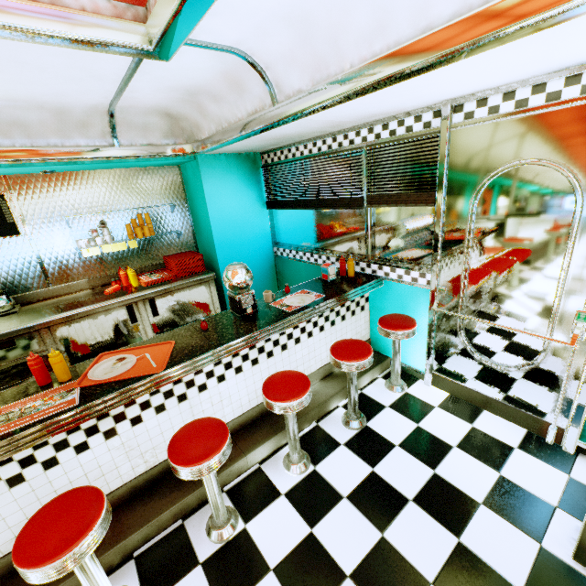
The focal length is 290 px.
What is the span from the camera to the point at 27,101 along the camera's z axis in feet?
8.16

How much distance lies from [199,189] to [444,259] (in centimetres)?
327

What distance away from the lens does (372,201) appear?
10.1 feet

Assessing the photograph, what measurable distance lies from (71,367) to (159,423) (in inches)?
29.5

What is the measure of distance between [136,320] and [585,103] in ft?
14.6

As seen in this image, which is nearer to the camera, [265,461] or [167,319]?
[265,461]

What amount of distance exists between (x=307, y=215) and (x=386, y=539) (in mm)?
3486

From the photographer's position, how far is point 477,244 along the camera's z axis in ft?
8.11

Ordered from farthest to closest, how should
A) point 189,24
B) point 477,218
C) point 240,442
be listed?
point 240,442 → point 477,218 → point 189,24

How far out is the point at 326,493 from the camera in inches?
88.1

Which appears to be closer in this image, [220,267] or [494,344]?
[494,344]

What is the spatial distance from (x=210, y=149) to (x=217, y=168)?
75 centimetres

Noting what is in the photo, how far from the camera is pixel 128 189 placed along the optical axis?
4.08 meters

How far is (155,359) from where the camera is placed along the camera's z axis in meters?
2.10

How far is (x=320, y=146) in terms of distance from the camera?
3473 mm

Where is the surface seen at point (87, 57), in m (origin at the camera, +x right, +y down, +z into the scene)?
(-1.31, -1.50, 1.87)

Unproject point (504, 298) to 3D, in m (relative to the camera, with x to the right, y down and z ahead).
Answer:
(1.76, 0.05, 2.43)

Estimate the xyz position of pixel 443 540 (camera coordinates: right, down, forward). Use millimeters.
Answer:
(964, 1586, 1876)

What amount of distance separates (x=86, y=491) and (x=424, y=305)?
9.86ft

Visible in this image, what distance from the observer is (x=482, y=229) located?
7.89 feet

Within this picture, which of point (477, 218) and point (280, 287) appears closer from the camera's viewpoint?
point (477, 218)

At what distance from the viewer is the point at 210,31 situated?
5.67ft

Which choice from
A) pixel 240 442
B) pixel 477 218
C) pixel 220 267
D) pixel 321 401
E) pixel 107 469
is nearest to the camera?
pixel 107 469
